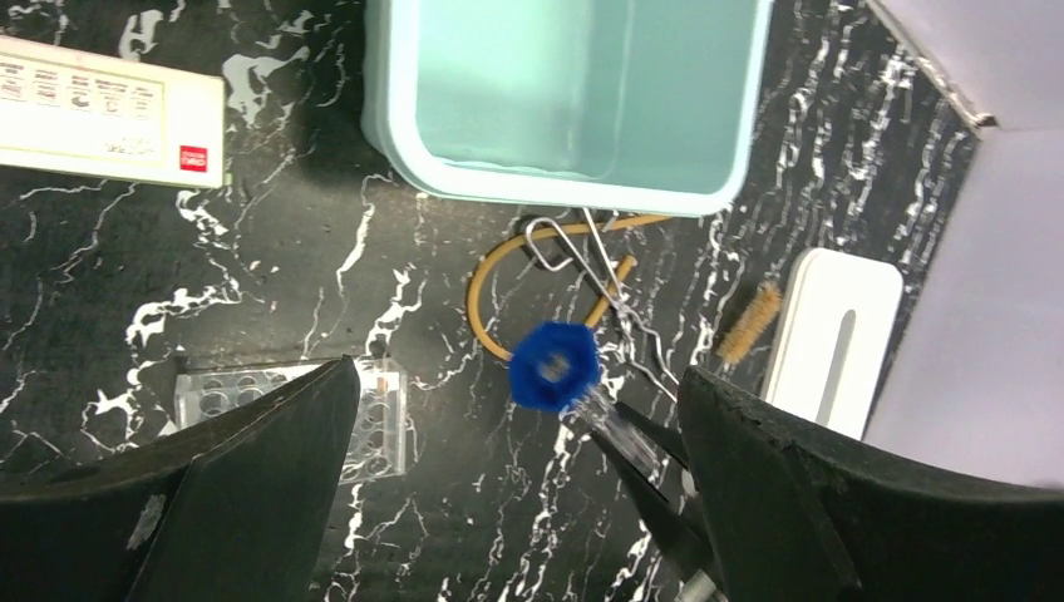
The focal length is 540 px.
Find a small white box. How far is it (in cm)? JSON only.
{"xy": [108, 118], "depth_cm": 25.4}
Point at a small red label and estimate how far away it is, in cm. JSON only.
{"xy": [193, 153], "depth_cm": 27.5}
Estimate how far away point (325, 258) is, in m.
0.352
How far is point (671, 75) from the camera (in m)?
0.347
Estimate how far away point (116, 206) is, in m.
0.292
